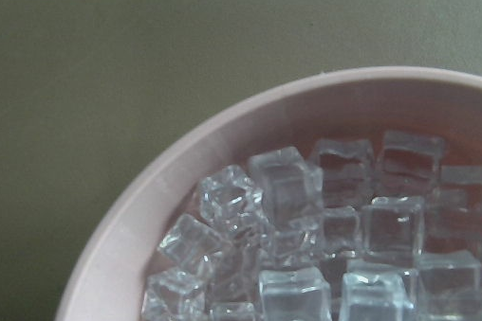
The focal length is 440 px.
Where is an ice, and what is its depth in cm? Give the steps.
Location: (346, 162)
Edge pixels: (341, 141), (341, 205)
Apparent size = 205 − 141 = 64 px
Real size ≈ 2.6 cm
Depth = focal length × real size / apparent size = 440 × 2.6 / 64 = 17.9 cm
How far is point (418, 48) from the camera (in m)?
0.22
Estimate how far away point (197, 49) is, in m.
0.22
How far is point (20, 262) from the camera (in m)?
0.23
